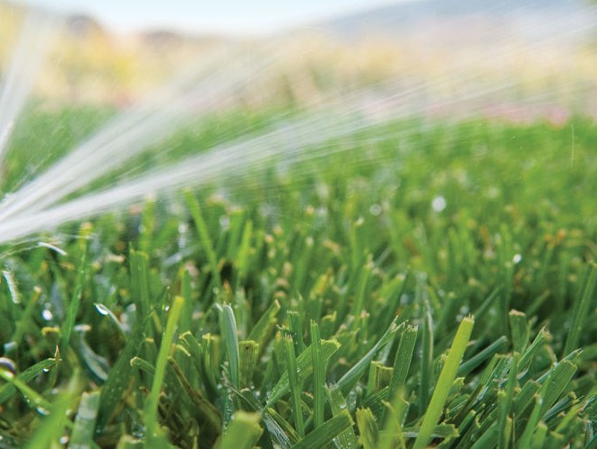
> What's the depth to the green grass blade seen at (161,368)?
Its depth is about 22.6 centimetres.
